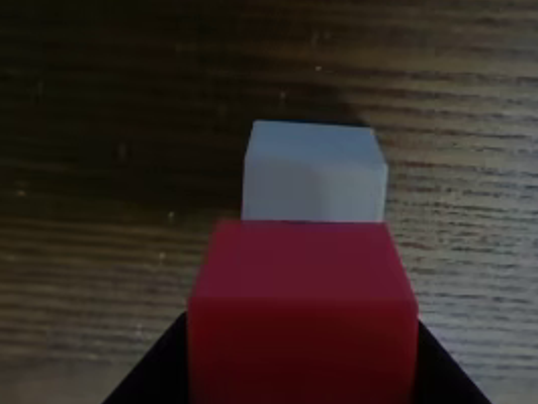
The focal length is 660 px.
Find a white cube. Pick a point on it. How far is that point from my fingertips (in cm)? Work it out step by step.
Where the fingertips would meet: pixel (292, 355), depth ≈ 9.6 cm
White cube: pixel (316, 174), depth ≈ 11.6 cm
Forward = object depth − fingertip depth = 11.6 − 9.6 = 2.0 cm
Right of the fingertips ≈ 0.4 cm
Down from the fingertips ≈ -2.5 cm
Straight-line distance = √(forward² + right² + down²) = √(2.0² + 0.4² + (-2.5)²) = 3.2 cm
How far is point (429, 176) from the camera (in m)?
0.144
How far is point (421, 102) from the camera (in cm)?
14.0
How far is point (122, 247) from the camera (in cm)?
14.8
